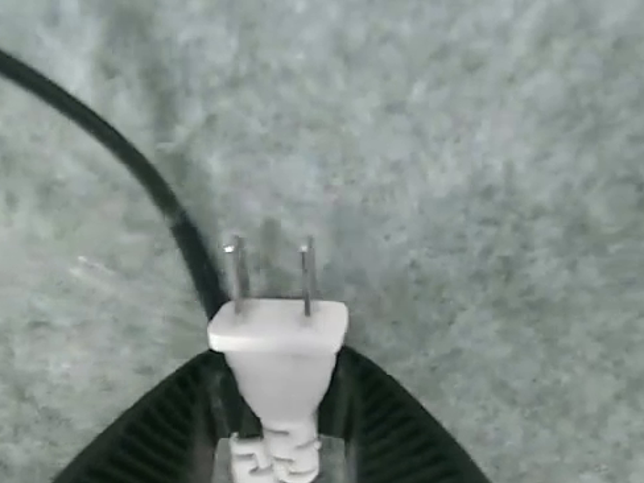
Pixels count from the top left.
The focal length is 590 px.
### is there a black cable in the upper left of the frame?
Yes, a curved one

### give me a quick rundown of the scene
A white two-prong plug sits between dark ribbed gripper fingers at the bottom of the frame, with its prongs pointing up the image. Behind it is a mottled grey surface, and a black cable curves in from the left.

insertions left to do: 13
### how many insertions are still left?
There are 13 insertions left.

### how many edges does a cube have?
12 edges

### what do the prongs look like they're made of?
Shiny metal

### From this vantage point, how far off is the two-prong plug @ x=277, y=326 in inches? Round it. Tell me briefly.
4 inches from the camera.

